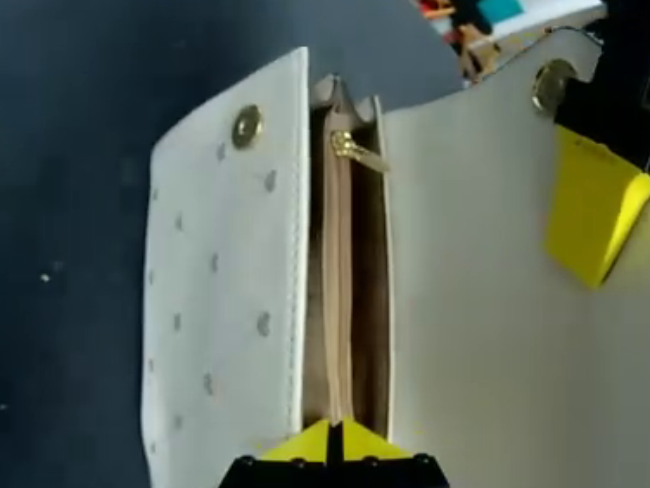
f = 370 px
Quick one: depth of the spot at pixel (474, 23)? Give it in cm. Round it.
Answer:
117 centimetres
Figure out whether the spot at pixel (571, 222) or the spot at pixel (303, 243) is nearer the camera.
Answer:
the spot at pixel (571, 222)
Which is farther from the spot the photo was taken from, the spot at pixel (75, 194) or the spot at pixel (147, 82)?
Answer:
the spot at pixel (147, 82)
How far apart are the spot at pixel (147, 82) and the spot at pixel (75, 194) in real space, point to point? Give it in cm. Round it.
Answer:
10 centimetres
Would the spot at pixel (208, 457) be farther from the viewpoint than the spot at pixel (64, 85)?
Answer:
no
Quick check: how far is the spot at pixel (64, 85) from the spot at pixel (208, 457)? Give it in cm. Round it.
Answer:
23 centimetres
